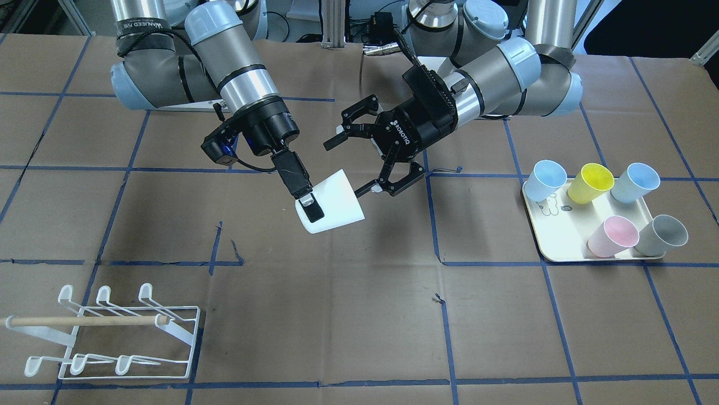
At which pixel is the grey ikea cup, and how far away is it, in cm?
(664, 233), 88.0 cm
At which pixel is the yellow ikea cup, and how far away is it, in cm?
(592, 180), 94.4 cm
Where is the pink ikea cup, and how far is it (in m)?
(617, 234), 0.877 m
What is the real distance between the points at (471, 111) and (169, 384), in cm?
70.7
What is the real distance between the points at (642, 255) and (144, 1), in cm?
109.7
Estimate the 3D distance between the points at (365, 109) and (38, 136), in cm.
91.4
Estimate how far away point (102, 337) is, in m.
0.754
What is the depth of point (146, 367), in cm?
73.1
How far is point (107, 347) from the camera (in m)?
0.747
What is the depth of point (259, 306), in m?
0.800
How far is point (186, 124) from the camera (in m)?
1.027
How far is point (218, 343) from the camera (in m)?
0.763
